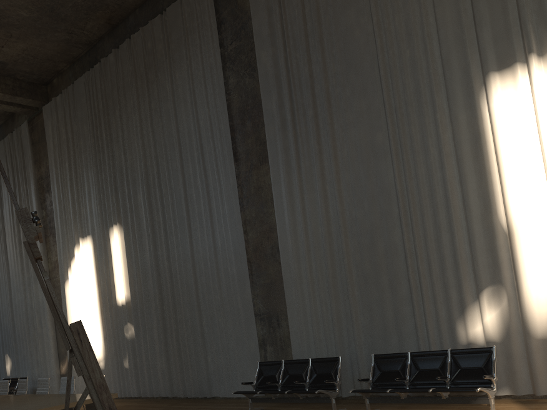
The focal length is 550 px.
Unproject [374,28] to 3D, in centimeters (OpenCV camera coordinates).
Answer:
(159, -272, 903)

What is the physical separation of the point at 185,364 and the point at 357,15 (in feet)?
25.3

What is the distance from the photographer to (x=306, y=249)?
31.6 feet

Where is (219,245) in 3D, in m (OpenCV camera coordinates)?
(-1.11, 0.84, 11.27)

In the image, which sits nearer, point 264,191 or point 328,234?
point 328,234

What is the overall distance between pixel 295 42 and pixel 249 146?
2101 mm

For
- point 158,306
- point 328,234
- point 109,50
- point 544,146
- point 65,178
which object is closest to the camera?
point 544,146

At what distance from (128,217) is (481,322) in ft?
29.6

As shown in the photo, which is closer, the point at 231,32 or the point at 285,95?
the point at 285,95

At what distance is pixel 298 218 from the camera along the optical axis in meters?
9.99

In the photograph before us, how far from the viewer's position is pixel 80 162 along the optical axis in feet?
50.3

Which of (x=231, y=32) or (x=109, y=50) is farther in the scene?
(x=109, y=50)

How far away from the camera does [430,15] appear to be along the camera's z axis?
335 inches

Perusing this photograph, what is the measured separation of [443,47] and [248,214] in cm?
471

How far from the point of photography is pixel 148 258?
13.0m

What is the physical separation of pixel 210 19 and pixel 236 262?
16.5 feet

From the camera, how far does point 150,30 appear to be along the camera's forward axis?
43.5 feet

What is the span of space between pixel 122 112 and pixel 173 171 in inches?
102

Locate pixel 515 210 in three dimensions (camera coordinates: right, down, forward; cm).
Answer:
(321, 8, 730)

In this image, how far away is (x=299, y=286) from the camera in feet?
32.0

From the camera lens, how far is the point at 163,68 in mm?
12916

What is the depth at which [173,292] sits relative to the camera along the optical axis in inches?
484

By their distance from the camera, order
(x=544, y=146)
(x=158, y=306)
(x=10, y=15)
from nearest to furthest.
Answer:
(x=544, y=146)
(x=158, y=306)
(x=10, y=15)
